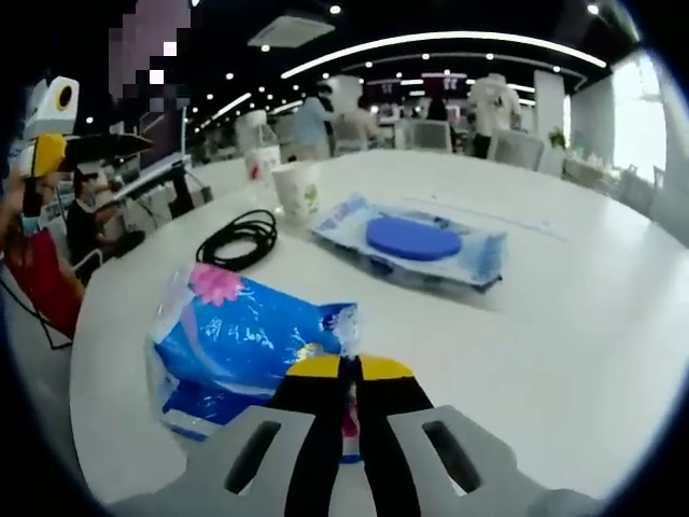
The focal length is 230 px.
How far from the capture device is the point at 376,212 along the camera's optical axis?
294 millimetres

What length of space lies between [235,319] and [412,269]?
5.29 inches

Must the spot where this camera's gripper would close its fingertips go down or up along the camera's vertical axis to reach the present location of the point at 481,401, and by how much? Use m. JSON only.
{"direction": "down", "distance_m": 0.026}

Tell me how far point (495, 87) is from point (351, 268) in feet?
8.16

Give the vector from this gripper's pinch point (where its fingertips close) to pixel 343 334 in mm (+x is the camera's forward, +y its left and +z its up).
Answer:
(0, 14, 8)

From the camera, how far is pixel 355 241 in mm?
245

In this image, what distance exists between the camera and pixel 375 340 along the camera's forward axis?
5.52 inches

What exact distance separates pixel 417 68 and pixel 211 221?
18.595 feet

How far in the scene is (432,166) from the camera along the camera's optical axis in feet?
1.96

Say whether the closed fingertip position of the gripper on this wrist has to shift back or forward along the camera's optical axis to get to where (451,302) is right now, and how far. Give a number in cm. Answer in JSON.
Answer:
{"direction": "forward", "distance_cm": 3.3}

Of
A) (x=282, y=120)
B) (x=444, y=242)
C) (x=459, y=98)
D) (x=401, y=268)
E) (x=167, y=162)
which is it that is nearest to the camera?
(x=401, y=268)

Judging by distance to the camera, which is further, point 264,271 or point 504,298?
point 264,271

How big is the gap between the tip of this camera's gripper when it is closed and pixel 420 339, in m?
0.04

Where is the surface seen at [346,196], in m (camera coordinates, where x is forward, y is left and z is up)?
(0.398, 0.005, 0.102)

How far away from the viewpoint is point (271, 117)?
13.859 feet

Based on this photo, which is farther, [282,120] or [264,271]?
[282,120]

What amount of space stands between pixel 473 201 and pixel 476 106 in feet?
7.20

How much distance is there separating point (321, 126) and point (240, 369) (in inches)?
122.74

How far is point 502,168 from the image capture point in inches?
23.56

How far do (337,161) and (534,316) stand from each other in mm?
768

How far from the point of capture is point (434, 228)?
0.793ft

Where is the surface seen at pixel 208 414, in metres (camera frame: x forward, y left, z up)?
(0.077, 0.070, -0.080)

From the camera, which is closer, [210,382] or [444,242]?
[210,382]

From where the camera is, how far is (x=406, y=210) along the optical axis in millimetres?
291

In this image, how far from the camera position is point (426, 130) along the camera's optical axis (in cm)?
191.0

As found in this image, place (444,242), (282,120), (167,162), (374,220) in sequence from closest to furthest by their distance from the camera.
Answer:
(444,242) → (374,220) → (167,162) → (282,120)

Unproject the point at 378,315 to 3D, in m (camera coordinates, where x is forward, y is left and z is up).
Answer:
(0.160, -0.021, -0.044)
